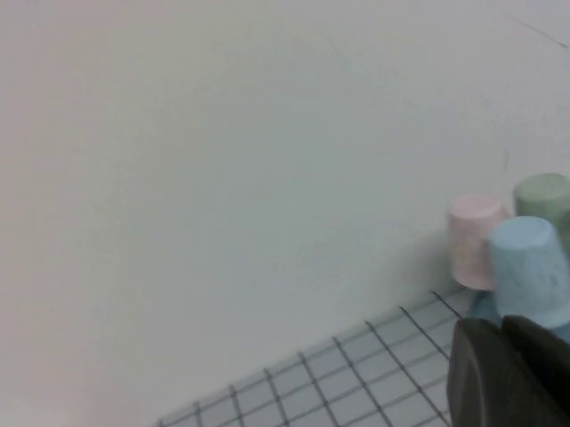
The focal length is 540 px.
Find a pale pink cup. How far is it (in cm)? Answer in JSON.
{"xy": [474, 213], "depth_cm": 57.8}
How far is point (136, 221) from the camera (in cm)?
59.9
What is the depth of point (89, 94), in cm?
54.3
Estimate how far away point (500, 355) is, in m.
0.094
